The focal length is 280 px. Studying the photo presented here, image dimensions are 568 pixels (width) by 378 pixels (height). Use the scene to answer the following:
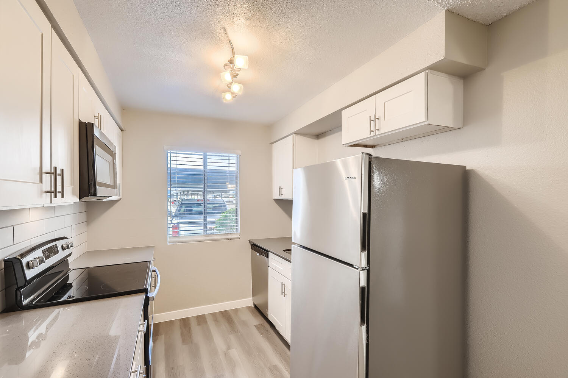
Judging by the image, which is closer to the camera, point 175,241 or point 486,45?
point 486,45

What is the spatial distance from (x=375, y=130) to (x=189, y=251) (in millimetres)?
2552

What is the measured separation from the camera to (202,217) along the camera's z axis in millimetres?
3475

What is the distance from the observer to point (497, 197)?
1520mm

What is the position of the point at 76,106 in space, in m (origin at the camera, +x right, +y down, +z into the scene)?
(-1.06, -0.42, 1.42)

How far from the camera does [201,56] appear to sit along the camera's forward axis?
191 cm

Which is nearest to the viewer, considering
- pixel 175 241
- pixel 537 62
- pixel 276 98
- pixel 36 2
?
pixel 36 2

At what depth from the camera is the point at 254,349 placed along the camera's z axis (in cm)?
260

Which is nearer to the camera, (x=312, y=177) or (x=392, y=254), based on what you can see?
(x=392, y=254)

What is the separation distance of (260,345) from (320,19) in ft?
8.93

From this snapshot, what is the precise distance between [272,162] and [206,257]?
58.8 inches

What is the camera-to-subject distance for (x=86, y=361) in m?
0.96

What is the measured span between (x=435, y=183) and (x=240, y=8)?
1397 mm

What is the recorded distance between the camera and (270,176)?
12.5 feet

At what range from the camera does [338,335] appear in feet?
4.99

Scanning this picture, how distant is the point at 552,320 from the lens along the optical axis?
1.30 m

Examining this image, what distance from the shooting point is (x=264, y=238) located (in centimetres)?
372

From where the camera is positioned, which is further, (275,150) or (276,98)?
(275,150)

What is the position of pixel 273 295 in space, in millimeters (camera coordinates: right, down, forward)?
(-105, 1122, 2908)

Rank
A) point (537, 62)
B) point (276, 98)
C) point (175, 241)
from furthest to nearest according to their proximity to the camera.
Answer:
point (175, 241)
point (276, 98)
point (537, 62)

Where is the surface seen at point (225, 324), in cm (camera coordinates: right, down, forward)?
(-65, 151, 308)

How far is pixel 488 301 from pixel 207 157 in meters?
3.05

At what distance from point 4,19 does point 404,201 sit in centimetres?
167
